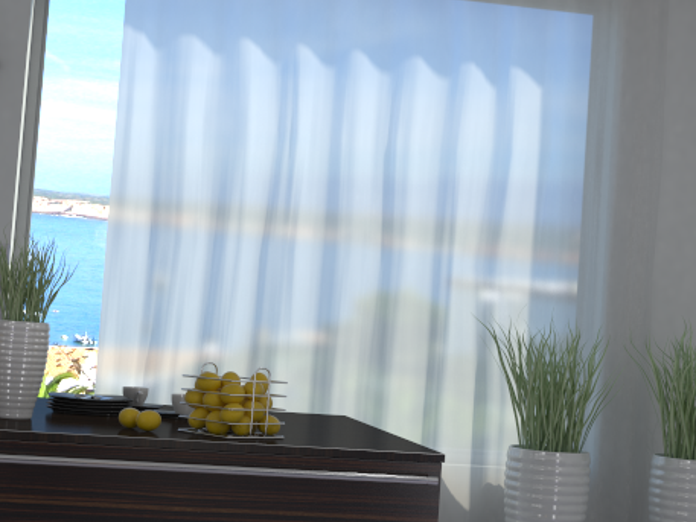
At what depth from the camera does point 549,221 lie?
6.93m

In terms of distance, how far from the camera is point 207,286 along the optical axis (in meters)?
6.55

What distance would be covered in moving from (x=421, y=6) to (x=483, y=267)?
53.7 inches

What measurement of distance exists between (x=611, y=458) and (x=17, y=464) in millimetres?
4444

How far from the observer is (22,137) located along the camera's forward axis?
6.55 meters

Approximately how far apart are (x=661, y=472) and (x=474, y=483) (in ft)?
3.05

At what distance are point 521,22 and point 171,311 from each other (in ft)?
7.66

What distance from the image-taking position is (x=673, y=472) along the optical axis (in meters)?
6.33

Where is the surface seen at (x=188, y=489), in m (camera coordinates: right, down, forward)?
(-0.37, 0.53, 3.14)

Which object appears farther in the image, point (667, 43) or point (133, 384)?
point (667, 43)

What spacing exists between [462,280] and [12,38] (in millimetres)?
2497

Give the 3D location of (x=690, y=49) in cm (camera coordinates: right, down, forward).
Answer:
(182, -113, 719)

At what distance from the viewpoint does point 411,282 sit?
22.2 feet

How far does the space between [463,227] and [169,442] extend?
12.8ft

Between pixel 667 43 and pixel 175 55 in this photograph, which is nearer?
pixel 175 55

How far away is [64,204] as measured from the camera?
6664 millimetres

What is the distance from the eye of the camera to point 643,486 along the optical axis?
6986mm

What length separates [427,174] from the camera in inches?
267

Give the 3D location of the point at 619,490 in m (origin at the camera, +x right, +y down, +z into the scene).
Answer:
(1.38, 1.17, 6.92)

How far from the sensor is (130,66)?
6.58 m
